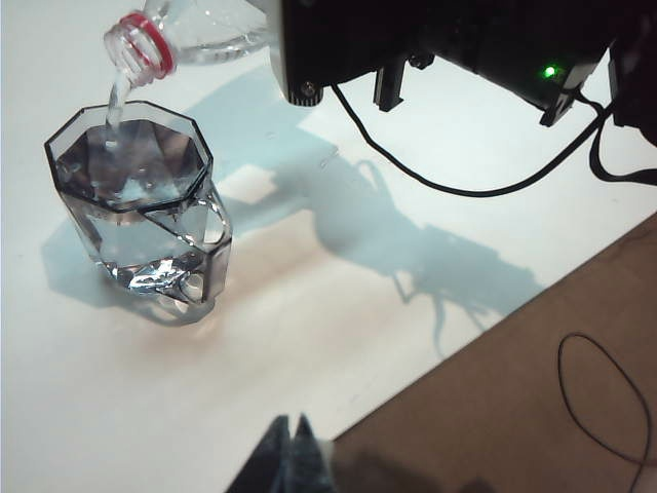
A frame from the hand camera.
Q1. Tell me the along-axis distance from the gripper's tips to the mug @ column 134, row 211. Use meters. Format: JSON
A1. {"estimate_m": 0.139}

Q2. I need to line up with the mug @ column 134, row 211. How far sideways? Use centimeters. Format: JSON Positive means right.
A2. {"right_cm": -8.9}

